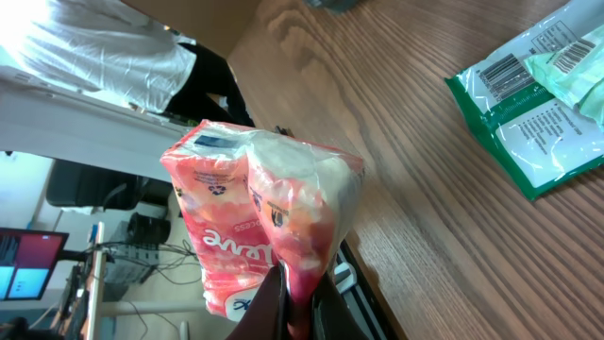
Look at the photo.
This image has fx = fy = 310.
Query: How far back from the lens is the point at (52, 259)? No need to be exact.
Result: 50 in from the camera.
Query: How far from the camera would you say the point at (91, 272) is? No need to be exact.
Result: It's roughly 52 in from the lens.
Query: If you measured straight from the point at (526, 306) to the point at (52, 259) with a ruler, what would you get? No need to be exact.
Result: It's about 64 in.
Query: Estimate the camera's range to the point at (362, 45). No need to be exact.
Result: 18 in or so.
